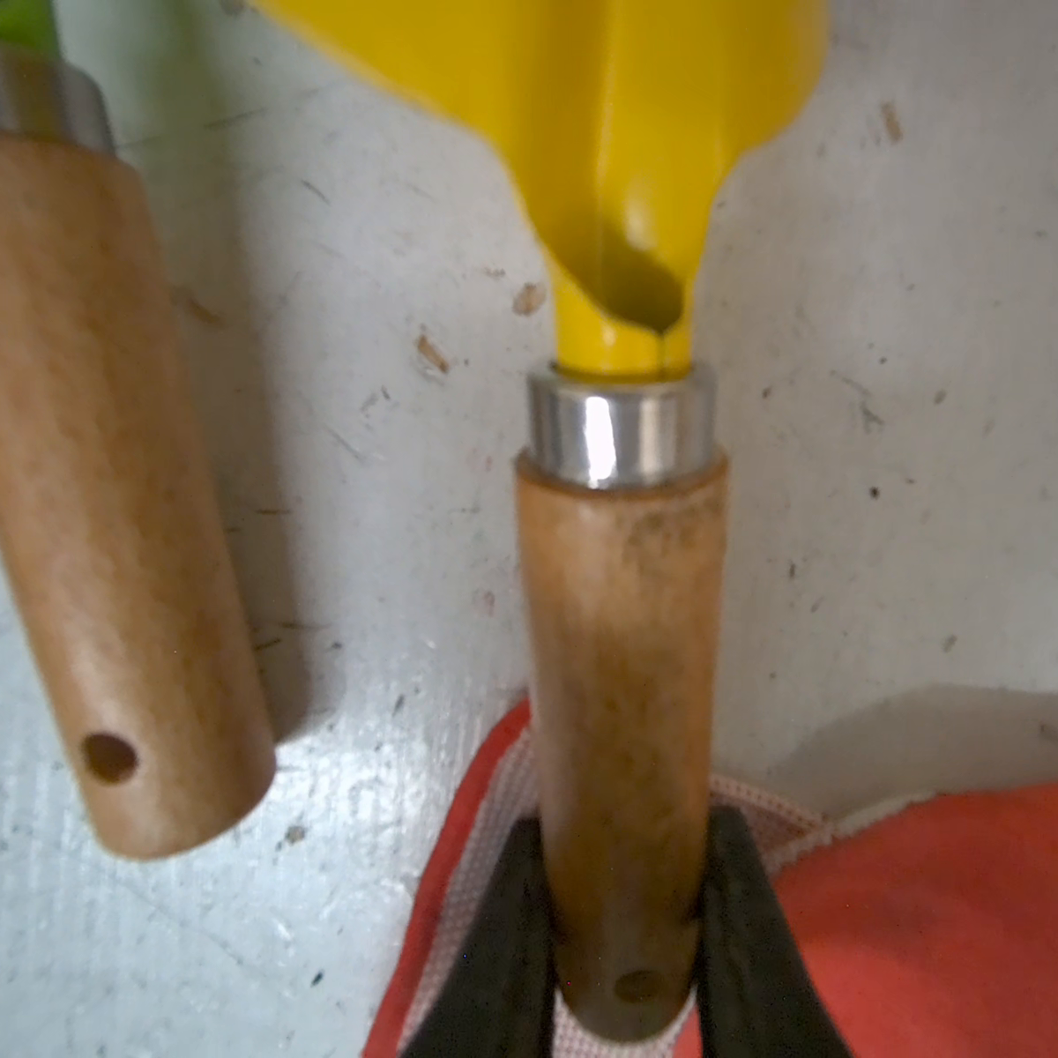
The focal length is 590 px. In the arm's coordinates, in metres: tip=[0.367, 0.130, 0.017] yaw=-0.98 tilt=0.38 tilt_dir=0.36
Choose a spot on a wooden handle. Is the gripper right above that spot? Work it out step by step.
Wooden handle: pixel (21, 226)
Going straight down, the gripper lands at: (617, 855)
Offset right in the picture ≈ -0.064 m
Offset up in the picture ≈ 0.080 m
Picture right, in the arm's axes = (cos(yaw), sin(yaw)) = (cos(-0.98), sin(-0.98)) = (0.557, -0.830)
Picture up, in the arm's axes = (-sin(yaw), cos(yaw)) = (0.830, 0.557)
Move = offset right × picture right + offset up × picture up = -0.064 × (0.557, -0.830) + 0.080 × (0.830, 0.557) = (0.031, 0.098) m
New position = tip + move = (0.367, 0.130) + (0.031, 0.098) = (0.398, 0.228) m
Distance to move = √(0.031² + 0.098²) = 0.103 m
Lined up (within 0.02 m)? 0.103 ≥ 0.02, so no
